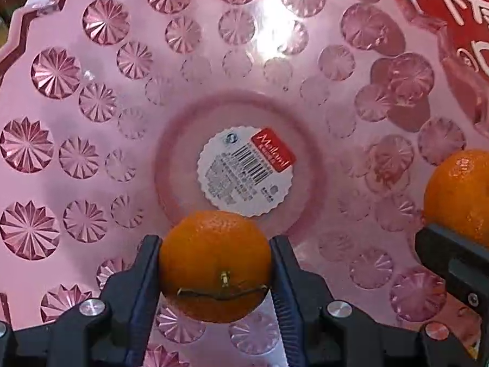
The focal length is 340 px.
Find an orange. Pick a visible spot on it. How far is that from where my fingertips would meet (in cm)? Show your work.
Where the fingertips would meet: pixel (209, 249), depth ≈ 13.1 cm
Orange: pixel (217, 257), depth ≈ 9.8 cm
Ahead = object depth - fingertip depth = 9.8 - 13.1 = -3.3 cm
Right of the fingertips ≈ 0.2 cm
Down from the fingertips ≈ -0.6 cm
Distance = sqrt(ahead^2 + right^2 + down^2) = sqrt((-3.3)^2 + 0.2^2 + (-0.6)^2) = 3.4 cm
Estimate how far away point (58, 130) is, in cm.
16.3
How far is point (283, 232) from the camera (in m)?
0.178
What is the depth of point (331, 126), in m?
0.196
